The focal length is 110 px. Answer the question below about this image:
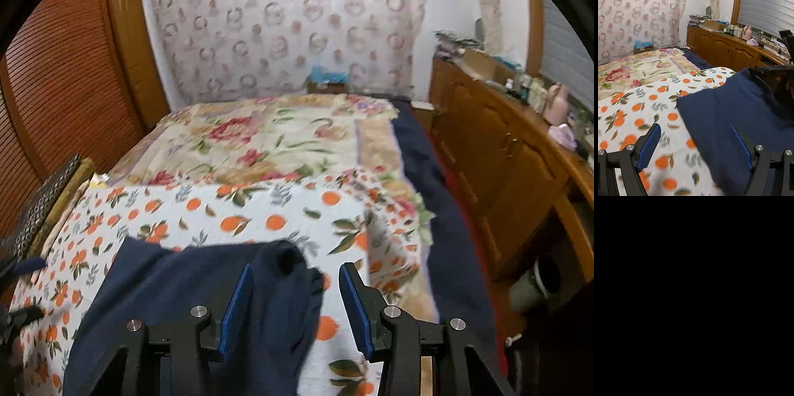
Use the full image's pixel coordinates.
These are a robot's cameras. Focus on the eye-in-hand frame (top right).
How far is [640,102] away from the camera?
230 millimetres

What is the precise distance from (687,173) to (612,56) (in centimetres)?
200.6

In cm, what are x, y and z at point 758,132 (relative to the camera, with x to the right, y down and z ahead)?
(12.3, 6.6, 18.5)

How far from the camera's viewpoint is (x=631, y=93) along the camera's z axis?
245mm

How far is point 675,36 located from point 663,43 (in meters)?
0.249

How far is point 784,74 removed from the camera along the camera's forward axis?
0.166 meters

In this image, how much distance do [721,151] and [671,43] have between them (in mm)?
2057

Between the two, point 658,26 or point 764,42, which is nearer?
point 764,42

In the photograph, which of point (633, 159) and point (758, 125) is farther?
point (758, 125)

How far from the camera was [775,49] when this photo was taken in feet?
3.550

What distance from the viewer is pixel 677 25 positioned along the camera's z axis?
1.667m

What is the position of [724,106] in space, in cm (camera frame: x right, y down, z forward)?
(5.9, 1.8, 22.6)

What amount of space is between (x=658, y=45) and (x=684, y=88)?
5.993 feet

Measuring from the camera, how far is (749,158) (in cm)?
6.3

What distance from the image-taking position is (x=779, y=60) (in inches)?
35.41

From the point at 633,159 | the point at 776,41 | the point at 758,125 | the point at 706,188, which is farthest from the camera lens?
the point at 776,41

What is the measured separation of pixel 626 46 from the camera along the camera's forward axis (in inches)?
56.00
